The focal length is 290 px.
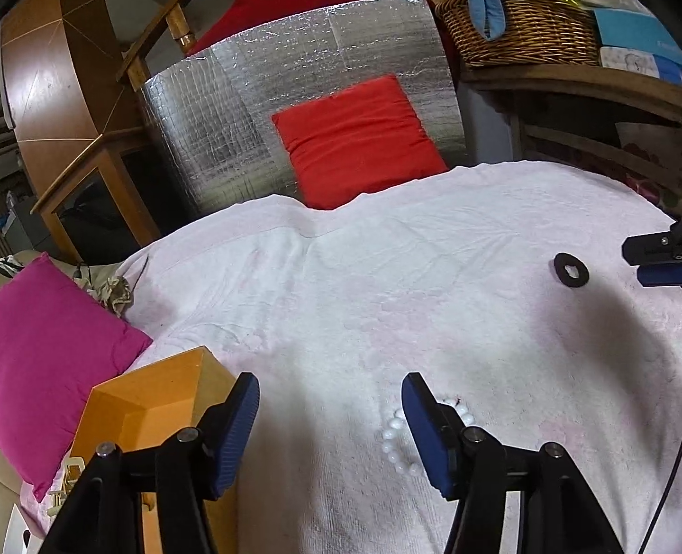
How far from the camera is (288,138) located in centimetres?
78.8

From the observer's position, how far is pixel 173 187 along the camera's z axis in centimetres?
87.1

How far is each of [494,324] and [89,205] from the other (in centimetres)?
105.1

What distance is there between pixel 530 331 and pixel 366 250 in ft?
0.835

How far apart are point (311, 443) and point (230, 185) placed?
2.996 feet

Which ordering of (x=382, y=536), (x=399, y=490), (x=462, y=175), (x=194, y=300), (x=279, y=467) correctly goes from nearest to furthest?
(x=382, y=536), (x=399, y=490), (x=279, y=467), (x=194, y=300), (x=462, y=175)

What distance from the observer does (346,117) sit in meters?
0.743

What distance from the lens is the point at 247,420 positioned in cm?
9.6

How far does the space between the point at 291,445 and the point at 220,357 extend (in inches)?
5.84

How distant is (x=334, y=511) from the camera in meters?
0.147

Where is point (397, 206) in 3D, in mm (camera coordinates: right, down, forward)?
(102, -128, 511)

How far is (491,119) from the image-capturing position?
0.871 meters

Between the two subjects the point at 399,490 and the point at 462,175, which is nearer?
the point at 399,490

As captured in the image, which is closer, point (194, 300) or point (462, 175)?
point (194, 300)

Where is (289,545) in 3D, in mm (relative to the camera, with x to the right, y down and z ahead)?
(-32, 176, 128)

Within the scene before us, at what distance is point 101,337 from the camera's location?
35.9 cm

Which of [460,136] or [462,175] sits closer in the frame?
[462,175]

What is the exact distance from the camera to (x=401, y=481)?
0.500ft

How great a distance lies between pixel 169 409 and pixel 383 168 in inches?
26.74

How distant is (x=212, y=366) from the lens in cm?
22.3

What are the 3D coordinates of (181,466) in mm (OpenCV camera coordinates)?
(-41, 48, 55)

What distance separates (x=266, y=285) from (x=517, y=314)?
1.098 ft

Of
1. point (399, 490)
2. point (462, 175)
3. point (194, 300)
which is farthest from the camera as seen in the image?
point (462, 175)
